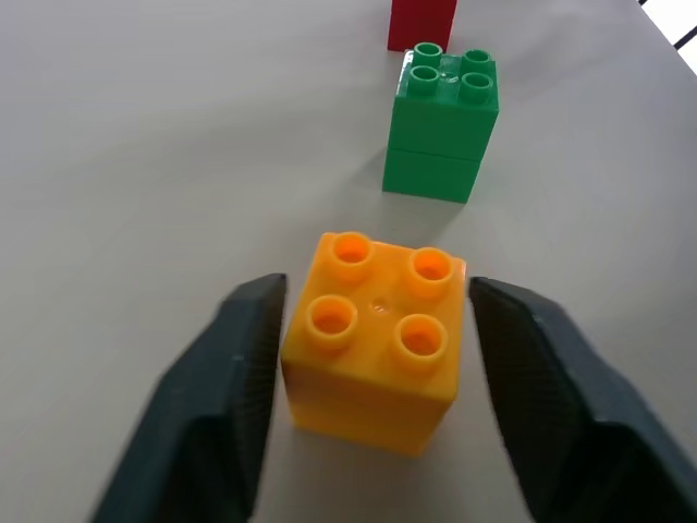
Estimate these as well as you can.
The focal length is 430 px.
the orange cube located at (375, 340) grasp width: 1.3 in
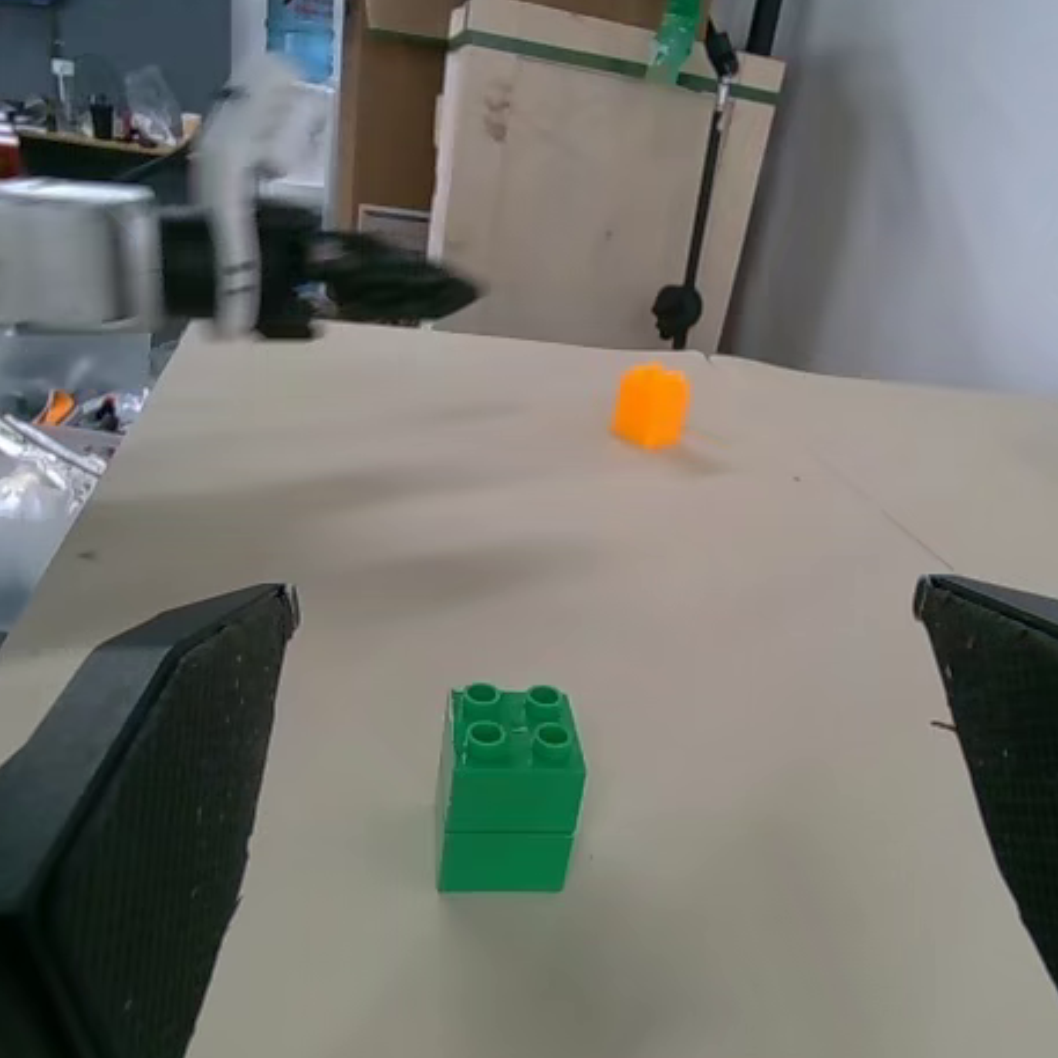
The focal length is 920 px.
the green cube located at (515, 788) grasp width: 1.4 in
